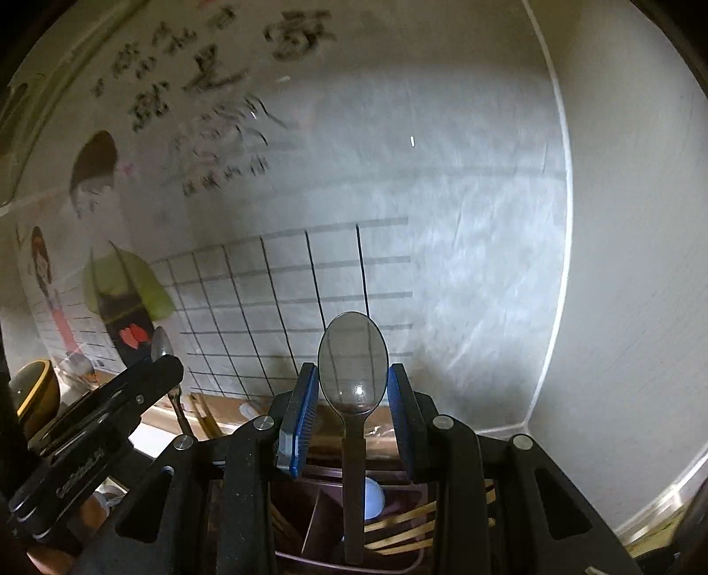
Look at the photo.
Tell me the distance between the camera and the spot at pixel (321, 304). Approx. 23.8 centimetres.
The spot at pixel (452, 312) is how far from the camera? Approx. 22.3 centimetres.
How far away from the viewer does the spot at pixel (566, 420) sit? Approx. 18.1 centimetres.
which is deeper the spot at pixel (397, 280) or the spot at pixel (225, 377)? The spot at pixel (225, 377).
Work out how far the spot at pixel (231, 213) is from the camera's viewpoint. Approx. 21.1 centimetres.
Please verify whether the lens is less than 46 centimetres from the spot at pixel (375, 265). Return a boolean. True
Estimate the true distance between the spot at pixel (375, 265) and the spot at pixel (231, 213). Approx. 13.3 centimetres.
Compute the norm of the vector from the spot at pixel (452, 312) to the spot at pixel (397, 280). Approx. 5.6 centimetres.
